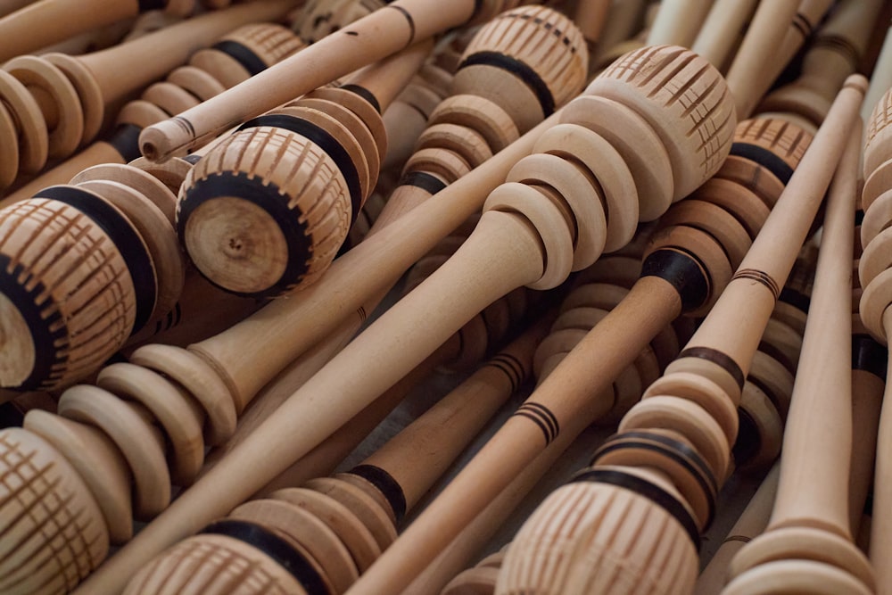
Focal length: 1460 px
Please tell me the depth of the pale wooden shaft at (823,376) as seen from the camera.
0.530 meters from the camera.

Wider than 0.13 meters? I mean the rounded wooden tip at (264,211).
no

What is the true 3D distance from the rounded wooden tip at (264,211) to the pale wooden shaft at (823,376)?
I get 0.210 meters.

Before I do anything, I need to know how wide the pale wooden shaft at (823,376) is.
Probably around 0.018 meters.

